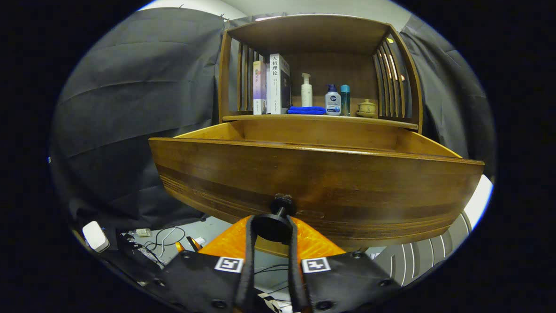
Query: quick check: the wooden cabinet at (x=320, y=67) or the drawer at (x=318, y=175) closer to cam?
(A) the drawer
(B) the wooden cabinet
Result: (A)
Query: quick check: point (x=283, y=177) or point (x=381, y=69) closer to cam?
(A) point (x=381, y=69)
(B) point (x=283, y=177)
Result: (B)
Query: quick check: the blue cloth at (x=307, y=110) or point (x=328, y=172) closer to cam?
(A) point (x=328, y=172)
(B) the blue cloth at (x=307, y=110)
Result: (A)
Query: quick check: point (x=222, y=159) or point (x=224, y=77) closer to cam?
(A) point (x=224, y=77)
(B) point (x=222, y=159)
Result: (B)
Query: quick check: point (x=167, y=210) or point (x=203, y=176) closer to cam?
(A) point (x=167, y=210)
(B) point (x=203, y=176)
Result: (B)
